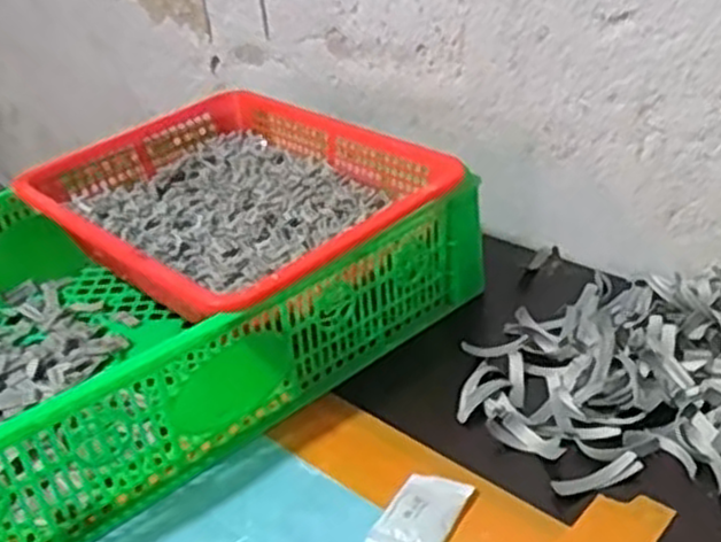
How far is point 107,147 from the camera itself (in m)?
0.742

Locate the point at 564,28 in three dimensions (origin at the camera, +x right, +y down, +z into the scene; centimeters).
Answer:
(15.1, -17.9, 64.1)

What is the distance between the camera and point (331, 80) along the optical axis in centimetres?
84.0

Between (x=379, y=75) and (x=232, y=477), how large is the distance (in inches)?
16.31

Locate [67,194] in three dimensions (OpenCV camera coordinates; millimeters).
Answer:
(-232, -60, 711)

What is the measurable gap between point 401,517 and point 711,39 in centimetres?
36.8

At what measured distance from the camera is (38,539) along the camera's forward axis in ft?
1.597

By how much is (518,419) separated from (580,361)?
0.074 m

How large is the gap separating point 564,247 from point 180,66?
50.1 cm

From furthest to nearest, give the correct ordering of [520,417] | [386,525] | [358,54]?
[358,54] → [520,417] → [386,525]

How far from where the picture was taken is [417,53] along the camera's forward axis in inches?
29.74

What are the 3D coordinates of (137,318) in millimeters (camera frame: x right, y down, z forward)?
(-172, 38, 683)

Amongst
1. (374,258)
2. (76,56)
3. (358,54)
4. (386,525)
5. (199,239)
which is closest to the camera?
(386,525)

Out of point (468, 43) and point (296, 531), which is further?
point (468, 43)

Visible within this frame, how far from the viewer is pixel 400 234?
0.608 meters

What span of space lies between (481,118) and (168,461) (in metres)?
0.388

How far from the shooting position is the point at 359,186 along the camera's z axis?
694mm

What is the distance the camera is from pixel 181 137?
2.560 ft

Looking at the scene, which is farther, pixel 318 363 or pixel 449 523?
pixel 318 363

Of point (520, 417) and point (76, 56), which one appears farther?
point (76, 56)

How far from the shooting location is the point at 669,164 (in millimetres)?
629

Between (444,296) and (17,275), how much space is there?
0.339 meters

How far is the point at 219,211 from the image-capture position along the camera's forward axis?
72.2 centimetres
